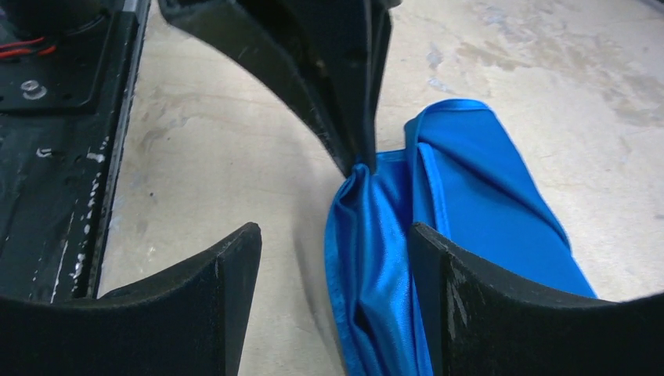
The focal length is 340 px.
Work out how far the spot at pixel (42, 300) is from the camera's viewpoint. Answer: Its depth is about 6.8 inches.
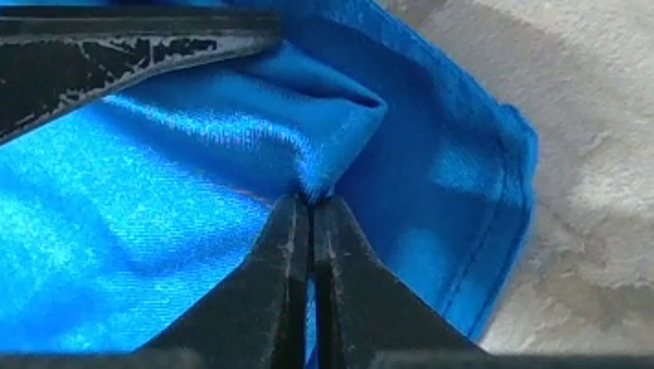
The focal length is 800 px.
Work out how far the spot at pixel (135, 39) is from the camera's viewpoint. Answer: Its depth is about 5.1 inches.
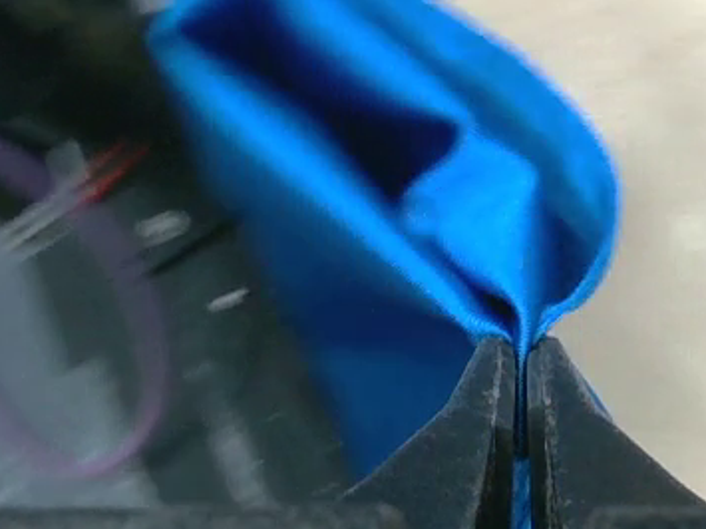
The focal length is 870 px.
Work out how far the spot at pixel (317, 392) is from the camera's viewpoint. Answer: Its depth is about 15.3 inches.
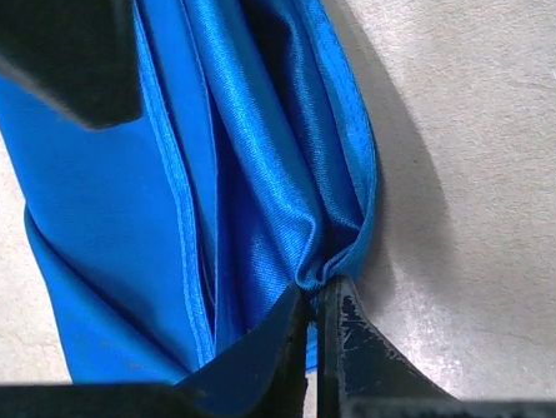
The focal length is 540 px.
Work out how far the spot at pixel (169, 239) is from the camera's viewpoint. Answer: Its depth is about 8.1 inches.
